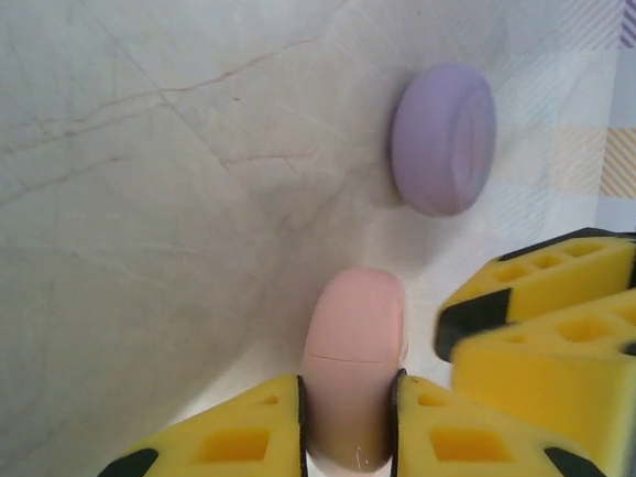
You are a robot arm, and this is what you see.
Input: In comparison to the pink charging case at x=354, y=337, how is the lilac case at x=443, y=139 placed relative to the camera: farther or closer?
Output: farther
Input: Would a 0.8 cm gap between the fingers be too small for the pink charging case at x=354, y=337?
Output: yes
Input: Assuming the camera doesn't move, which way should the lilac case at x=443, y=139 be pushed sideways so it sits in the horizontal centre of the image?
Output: left
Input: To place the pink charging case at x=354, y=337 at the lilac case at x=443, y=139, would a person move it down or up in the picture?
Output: up
